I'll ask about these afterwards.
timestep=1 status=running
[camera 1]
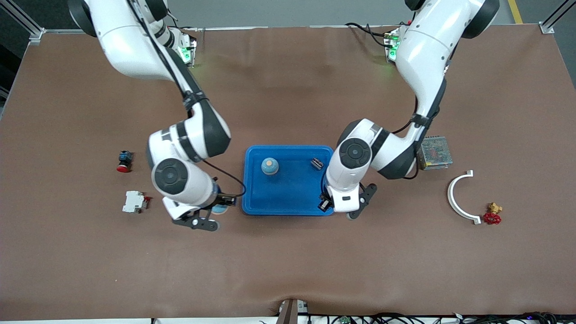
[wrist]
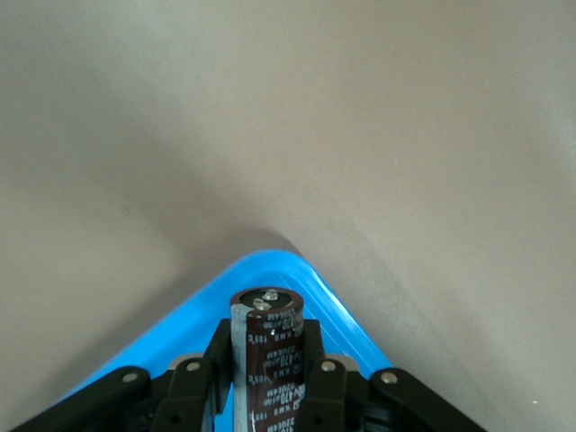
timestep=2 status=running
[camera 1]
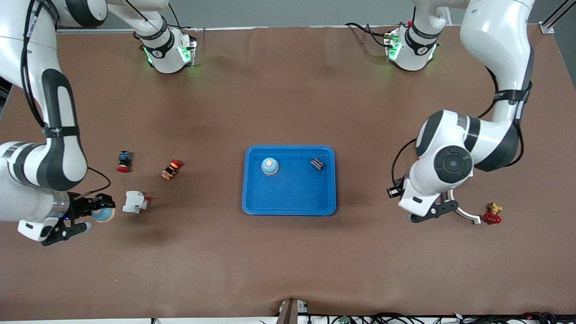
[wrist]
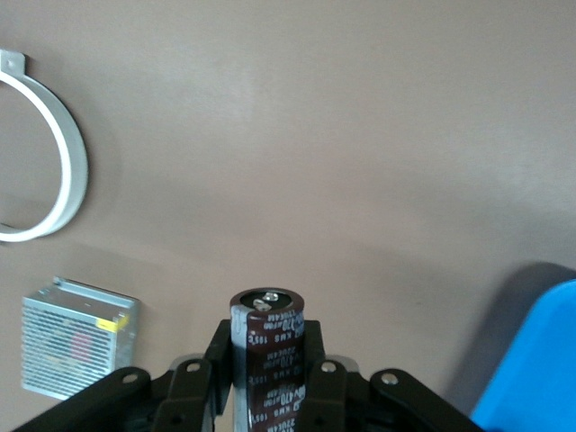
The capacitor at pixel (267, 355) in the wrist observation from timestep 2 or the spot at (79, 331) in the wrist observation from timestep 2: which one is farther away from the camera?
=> the spot at (79, 331) in the wrist observation from timestep 2
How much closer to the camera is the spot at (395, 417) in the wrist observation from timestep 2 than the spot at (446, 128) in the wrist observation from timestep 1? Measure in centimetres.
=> 15 cm
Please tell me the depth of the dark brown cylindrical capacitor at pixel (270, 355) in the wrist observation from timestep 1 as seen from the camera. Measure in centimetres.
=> around 13 cm
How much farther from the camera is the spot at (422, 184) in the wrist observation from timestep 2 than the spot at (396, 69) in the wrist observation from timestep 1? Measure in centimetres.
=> 6 cm
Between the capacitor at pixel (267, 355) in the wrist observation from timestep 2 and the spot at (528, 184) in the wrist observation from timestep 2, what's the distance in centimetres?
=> around 27 cm
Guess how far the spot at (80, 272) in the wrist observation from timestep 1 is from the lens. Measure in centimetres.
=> around 25 cm
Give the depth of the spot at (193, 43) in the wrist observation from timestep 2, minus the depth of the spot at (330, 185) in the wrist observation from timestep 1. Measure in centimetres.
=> 5 cm
